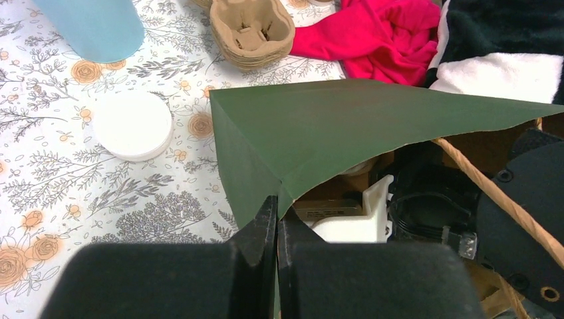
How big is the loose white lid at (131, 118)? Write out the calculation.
True size ~ 9.3 cm
Edges: (128, 91), (137, 160)
Apparent size = sqrt((137 - 128)**2 + (160 - 91)**2) = 70 px
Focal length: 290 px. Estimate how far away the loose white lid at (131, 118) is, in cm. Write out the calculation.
Depth = focal length * true size / apparent size = 290 * 9.3 / 70 = 38.5 cm
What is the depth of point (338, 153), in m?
0.14
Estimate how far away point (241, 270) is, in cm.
4.0
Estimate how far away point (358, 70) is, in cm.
46.0
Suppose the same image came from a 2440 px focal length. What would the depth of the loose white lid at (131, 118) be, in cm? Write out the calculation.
Depth = focal length * true size / apparent size = 2440 * 9.3 / 70 = 324.2 cm
